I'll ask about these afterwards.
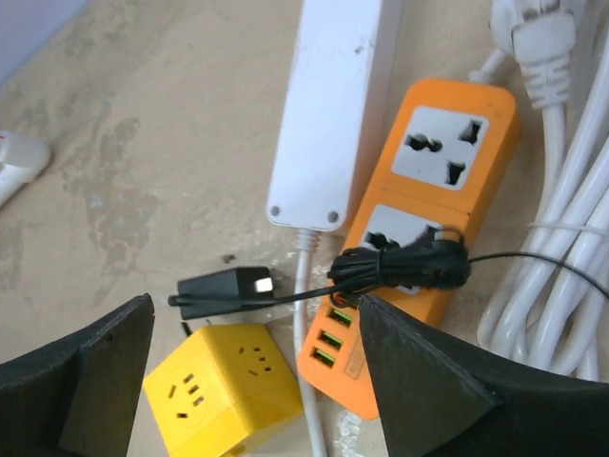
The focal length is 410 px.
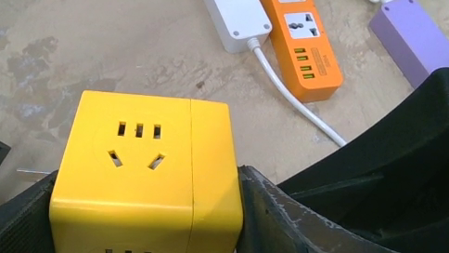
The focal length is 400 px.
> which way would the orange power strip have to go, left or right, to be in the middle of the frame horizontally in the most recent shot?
left
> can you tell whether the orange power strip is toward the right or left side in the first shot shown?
right
